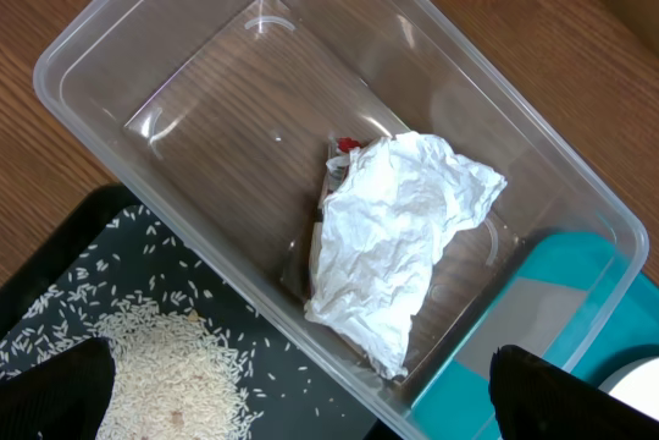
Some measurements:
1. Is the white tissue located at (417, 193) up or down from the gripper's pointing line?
down
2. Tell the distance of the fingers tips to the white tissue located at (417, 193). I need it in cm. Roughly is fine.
approx. 21 centimeters
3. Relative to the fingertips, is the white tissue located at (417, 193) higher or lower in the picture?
higher
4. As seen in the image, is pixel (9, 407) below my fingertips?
yes
